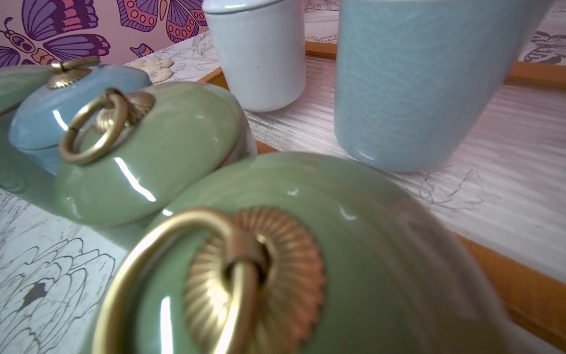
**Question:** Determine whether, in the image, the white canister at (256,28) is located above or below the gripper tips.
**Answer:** above

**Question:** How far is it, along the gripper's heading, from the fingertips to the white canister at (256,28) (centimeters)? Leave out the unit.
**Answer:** 9.7

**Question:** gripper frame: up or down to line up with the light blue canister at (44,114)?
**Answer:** up

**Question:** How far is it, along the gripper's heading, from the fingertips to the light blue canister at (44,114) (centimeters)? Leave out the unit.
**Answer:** 3.4

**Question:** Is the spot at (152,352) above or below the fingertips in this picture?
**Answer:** below

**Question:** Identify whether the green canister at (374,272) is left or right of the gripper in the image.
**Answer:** right

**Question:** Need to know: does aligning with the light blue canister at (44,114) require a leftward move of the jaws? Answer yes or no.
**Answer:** yes

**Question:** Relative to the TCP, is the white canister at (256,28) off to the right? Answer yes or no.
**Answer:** no

